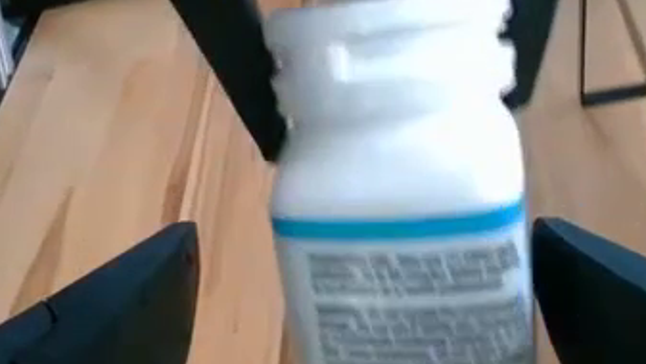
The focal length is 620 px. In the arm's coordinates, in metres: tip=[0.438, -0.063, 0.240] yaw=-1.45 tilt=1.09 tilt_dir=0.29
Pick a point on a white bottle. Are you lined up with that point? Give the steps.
White bottle: pixel (399, 192)
Spot straight below the gripper: (375, 245)
Error right in the picture ≈ 0.010 m
Error up in the picture ≈ -0.012 m (as if seen from straight overhead; perspective puts the point's pixel above the landing spot)
Picture right, in the arm's axes = (cos(yaw), sin(yaw)) = (cos(-1.45), sin(-1.45)) = (0.121, -0.993)
Picture up, in the arm's axes = (-sin(yaw), cos(yaw)) = (0.993, 0.121)
Move = error right * picture right + error up * picture up = 0.010 * (0.121, -0.993) + (-0.012) * (0.993, 0.121) = (-0.011, -0.011) m
New position = tip + move = (0.438, -0.063) + (-0.011, -0.011) = (0.427, -0.074) m
Length of the move = sqrt((-0.011)^2 + (-0.011)^2) = 0.016 m
Lined up (within 0.02 m)? 0.016 < 0.02, so yes
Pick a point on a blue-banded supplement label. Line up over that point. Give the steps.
Blue-banded supplement label: pixel (407, 288)
Spot straight below the gripper: (375, 245)
Error right in the picture ≈ 0.009 m
Error up in the picture ≈ -0.020 m
Picture right, in the arm's axes = (cos(yaw), sin(yaw)) = (cos(-1.45), sin(-1.45)) = (0.121, -0.993)
Picture up, in the arm's axes = (-sin(yaw), cos(yaw)) = (0.993, 0.121)
Move = error right * picture right + error up * picture up = 0.009 * (0.121, -0.993) + (-0.020) * (0.993, 0.121) = (-0.019, -0.011) m
New position = tip + move = (0.438, -0.063) + (-0.019, -0.011) = (0.419, -0.074) m
Length of the move = sqrt((-0.019)^2 + (-0.011)^2) = 0.022 m
Lined up already (within 0.02 m)? 0.022 >= 0.02, so no
